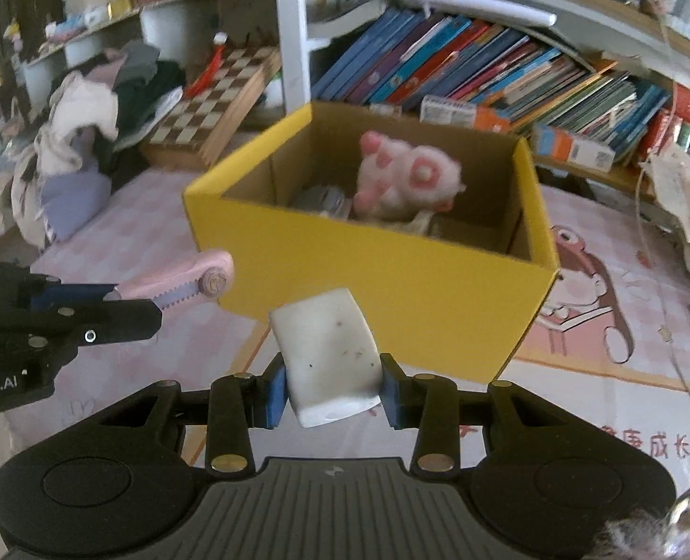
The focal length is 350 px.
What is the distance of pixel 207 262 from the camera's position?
16.5 cm

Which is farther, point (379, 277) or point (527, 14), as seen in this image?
point (527, 14)

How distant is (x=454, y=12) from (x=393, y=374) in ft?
1.881

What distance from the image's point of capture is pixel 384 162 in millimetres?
317

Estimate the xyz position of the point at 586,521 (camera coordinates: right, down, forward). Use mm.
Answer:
(38, 37, 35)

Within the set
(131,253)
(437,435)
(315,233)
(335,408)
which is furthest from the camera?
(131,253)

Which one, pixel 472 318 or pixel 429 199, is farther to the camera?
pixel 429 199

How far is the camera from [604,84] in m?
0.396

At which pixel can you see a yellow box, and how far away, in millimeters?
(391, 294), 212 millimeters

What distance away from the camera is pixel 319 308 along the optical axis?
0.476 ft

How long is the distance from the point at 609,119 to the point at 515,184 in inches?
14.58

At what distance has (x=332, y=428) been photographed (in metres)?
0.224

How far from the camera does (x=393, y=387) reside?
10.8cm

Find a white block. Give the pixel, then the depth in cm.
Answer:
[330,360], 13.2 cm

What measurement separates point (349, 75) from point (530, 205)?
47.2cm

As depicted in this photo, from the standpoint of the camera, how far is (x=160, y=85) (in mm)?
539

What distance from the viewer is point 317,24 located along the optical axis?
1.521 feet

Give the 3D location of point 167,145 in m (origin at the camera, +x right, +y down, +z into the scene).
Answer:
(-0.276, -0.210, 0.471)

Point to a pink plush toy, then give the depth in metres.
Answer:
(405, 177), 0.304 metres

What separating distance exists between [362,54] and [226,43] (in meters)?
0.353
